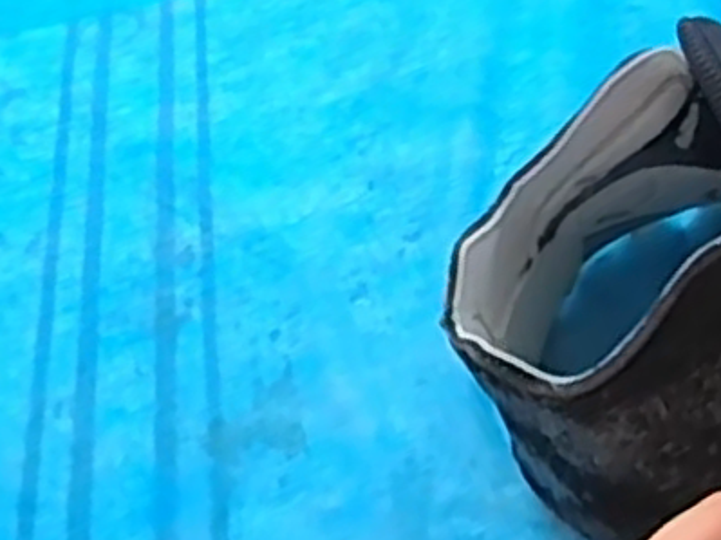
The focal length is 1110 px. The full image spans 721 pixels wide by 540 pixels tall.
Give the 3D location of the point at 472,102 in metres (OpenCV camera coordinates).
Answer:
(0.061, -0.089, 0.580)

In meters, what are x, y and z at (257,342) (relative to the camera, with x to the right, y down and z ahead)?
(-0.042, 0.031, 0.517)

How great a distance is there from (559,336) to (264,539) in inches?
5.68

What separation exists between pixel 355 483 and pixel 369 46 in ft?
0.884

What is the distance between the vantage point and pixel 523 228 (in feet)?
1.363

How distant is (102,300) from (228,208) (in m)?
0.073

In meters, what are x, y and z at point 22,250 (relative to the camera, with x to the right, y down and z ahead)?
(-0.160, -0.012, 0.583)

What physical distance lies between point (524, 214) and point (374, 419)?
11.8cm

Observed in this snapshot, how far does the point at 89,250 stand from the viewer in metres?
0.576

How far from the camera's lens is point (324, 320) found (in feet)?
1.690

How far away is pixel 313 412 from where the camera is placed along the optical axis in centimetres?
48.6

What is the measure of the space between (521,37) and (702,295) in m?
0.316

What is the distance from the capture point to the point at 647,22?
0.589m

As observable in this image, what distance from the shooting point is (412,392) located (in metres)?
0.481

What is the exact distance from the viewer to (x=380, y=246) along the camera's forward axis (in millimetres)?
536

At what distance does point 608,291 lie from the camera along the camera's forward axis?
0.494 m

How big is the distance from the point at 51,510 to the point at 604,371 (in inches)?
10.10

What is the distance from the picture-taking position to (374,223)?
0.546 meters
